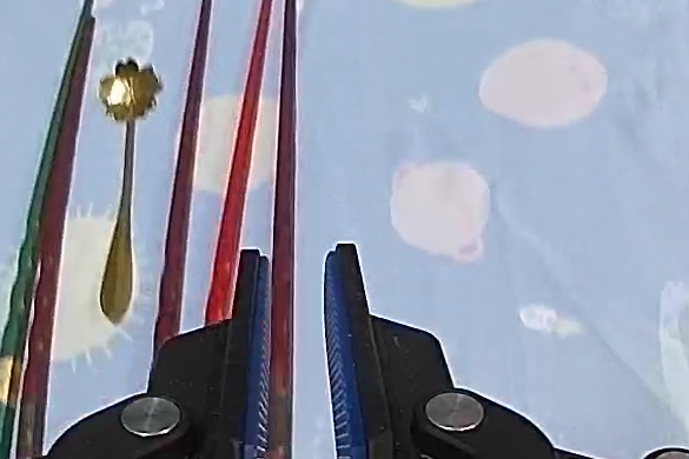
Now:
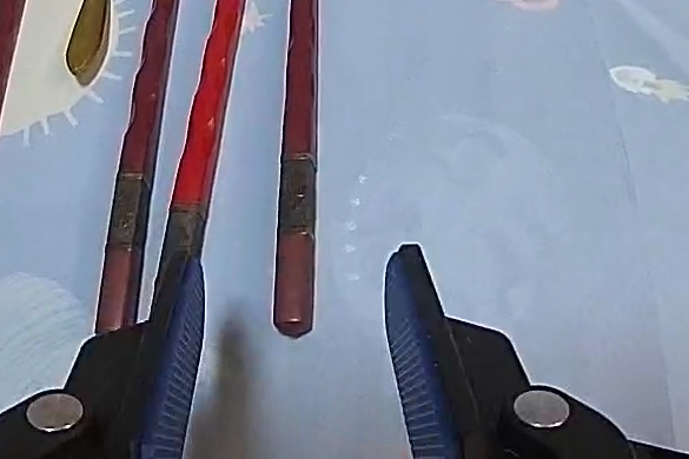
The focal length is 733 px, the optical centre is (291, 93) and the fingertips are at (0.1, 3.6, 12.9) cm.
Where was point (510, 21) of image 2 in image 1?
[444, 272]
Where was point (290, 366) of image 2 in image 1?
out of view
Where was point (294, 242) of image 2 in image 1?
[276, 455]
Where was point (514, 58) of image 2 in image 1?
[445, 304]
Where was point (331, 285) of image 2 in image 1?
out of view
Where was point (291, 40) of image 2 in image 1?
[273, 295]
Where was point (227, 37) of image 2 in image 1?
[224, 289]
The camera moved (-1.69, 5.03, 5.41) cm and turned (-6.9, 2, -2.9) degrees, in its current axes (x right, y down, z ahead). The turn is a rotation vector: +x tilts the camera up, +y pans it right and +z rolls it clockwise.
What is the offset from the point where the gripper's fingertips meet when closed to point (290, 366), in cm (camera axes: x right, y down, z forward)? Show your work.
In image 1: out of view, so can't triangulate
Depth ≈ 13.9 cm
Right of the camera ≈ 0.0 cm
Down from the camera ≈ 5.5 cm
Offset = (right, down, depth) − fingertips = (0.0, 5.5, 13.9) − (0.1, 3.6, 12.9) = (-0.1, 1.9, 1.0) cm
Is that point where the fingertips would close? no
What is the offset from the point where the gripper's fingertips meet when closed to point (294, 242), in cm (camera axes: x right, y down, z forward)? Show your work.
In image 1: (276, 455)
Lens distortion: too large to triangulate
Depth ≈ 15.4 cm
Right of the camera = (x − centre x) × depth / focal length = (294 − 291) × 15.4 / 733 = 0.1 cm
Down from the camera = (y − centre y) × depth / focal length = (242 − 93) × 15.4 / 733 = 3.1 cm
Offset = (right, down, depth) − fingertips = (0.1, 3.1, 15.4) − (0.1, 3.6, 12.9) = (0.0, -0.5, 2.5) cm
Is that point where the fingertips would close? no
